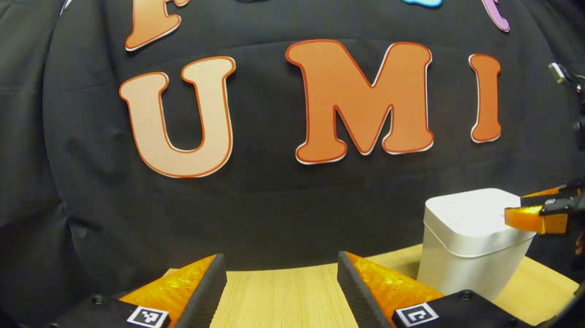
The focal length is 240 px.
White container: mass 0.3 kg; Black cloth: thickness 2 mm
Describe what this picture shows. A gripper with orange-padded fingers faces a white container on a table, with large letters on a black cloth behind it and part of another orange and black device at the right.
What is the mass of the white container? 0.3 kg
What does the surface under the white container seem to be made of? It seems to be made of light-coloured wood.
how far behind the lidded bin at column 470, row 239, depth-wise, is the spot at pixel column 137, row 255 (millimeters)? It's 317 mm deeper.
